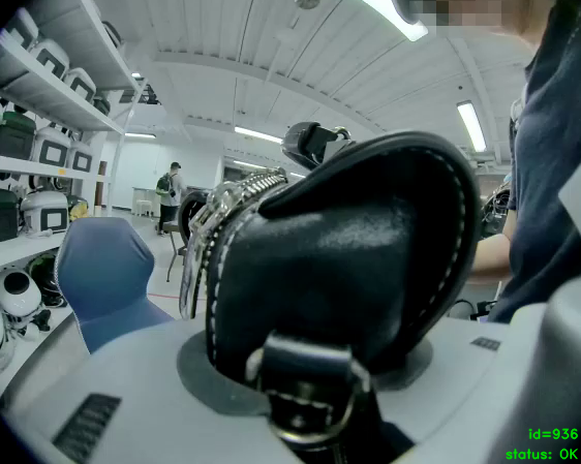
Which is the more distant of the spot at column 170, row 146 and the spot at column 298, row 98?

spot at column 170, row 146

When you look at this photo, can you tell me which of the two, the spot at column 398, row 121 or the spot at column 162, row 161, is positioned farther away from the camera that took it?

spot at column 162, row 161

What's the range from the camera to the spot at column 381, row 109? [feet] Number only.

6.2

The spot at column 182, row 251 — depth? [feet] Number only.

5.3

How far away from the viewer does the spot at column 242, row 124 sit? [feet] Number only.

10.5

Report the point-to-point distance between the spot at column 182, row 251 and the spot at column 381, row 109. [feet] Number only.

11.6

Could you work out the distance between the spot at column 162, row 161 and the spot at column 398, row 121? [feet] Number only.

19.5

